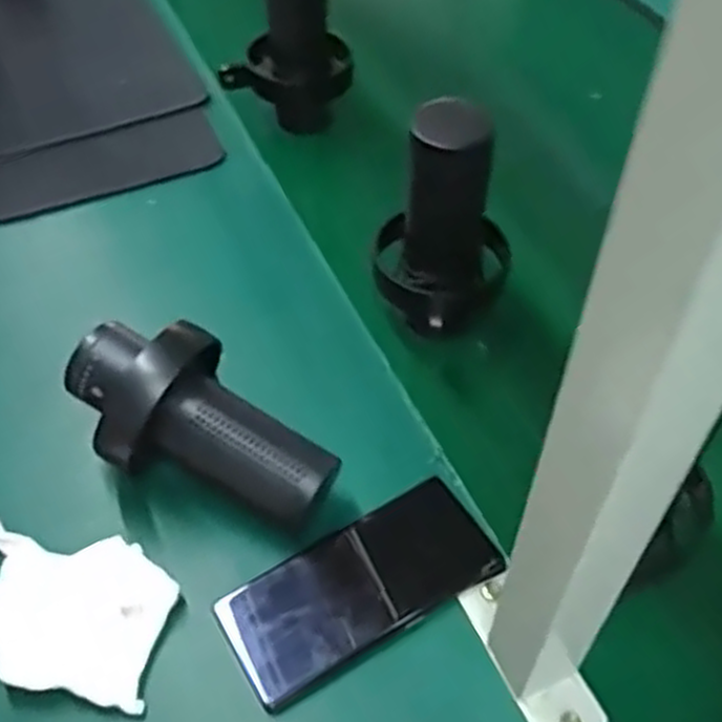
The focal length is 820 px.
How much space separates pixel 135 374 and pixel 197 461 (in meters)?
0.065

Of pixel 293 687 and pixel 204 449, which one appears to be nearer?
pixel 293 687

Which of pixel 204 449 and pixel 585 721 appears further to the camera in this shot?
pixel 204 449

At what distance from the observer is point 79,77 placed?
81.8cm

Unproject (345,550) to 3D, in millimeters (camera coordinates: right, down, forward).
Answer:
(-9, 116, 502)

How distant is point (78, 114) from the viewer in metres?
0.781

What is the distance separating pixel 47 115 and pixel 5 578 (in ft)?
1.521

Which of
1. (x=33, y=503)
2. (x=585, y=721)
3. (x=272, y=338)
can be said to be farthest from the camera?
(x=272, y=338)

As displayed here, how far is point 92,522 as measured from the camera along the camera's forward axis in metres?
0.552

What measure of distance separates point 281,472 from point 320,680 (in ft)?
0.383

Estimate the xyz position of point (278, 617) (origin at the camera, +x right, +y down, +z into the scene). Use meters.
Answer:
(-0.047, 0.147, 0.474)

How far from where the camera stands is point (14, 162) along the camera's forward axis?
74.7cm

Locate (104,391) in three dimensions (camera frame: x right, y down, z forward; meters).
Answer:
(-0.153, 0.019, 0.498)

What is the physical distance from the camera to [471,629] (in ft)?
1.567

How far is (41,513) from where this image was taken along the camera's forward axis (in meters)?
0.551

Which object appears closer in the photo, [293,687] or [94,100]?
[293,687]

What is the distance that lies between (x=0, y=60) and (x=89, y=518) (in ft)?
1.716

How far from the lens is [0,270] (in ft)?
2.174

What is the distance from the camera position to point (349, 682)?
47.0 centimetres

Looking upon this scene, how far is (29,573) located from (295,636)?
163 millimetres

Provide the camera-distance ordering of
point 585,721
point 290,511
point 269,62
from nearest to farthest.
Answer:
1. point 585,721
2. point 290,511
3. point 269,62

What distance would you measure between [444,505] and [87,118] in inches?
20.25

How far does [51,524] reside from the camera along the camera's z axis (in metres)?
0.549
